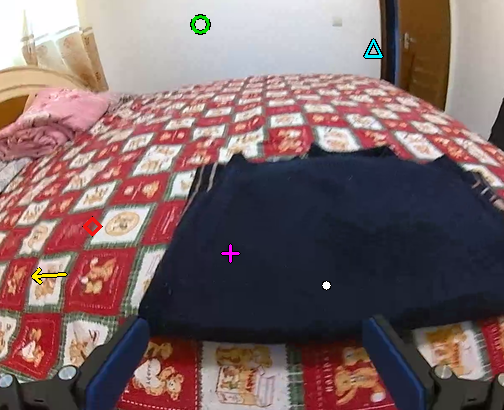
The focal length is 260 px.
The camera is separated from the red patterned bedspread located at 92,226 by 336 mm.
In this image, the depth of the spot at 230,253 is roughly 225 mm.
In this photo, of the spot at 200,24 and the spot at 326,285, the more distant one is the spot at 200,24.
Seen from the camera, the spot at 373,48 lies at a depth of 1980 mm.
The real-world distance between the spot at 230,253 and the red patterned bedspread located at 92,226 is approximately 248 mm.
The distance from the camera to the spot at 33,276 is 266 mm.
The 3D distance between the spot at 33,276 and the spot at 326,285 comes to 388 mm.
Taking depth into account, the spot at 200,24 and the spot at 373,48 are 1594 mm apart.
